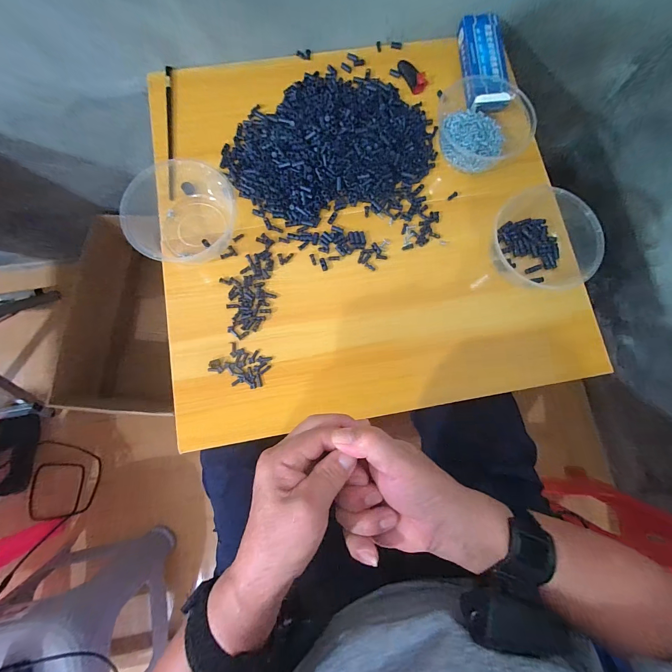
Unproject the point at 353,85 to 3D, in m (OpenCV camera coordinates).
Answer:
(0.028, -0.398, 0.497)

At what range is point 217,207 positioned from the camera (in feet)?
1.509

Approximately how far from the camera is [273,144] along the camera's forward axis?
452mm

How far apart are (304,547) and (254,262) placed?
1.167 ft

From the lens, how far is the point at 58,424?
0.885 meters

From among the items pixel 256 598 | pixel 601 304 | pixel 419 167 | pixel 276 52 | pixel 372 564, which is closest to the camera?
pixel 256 598

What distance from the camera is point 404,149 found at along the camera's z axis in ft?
1.534

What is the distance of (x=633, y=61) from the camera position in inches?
24.69

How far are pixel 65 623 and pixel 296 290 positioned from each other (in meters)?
0.729

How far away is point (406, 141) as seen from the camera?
0.471 meters

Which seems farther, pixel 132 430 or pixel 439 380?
pixel 132 430

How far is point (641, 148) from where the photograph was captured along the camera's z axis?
66.6 cm

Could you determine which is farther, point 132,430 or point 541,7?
point 132,430

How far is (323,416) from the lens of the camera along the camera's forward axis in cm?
27.6

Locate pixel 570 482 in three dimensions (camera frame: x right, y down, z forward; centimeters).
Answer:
(66.6, 41.5, 88.9)

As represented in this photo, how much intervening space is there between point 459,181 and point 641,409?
79.0 centimetres

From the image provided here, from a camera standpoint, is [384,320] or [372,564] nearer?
[372,564]

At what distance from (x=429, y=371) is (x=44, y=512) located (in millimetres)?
1143

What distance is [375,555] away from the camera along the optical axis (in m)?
0.237

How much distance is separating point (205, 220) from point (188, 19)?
289mm

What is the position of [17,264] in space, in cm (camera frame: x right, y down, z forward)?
(-99.0, -22.2, 97.3)

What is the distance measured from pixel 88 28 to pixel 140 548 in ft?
3.335

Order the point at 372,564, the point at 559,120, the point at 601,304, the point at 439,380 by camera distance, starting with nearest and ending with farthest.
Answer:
1. the point at 372,564
2. the point at 439,380
3. the point at 559,120
4. the point at 601,304
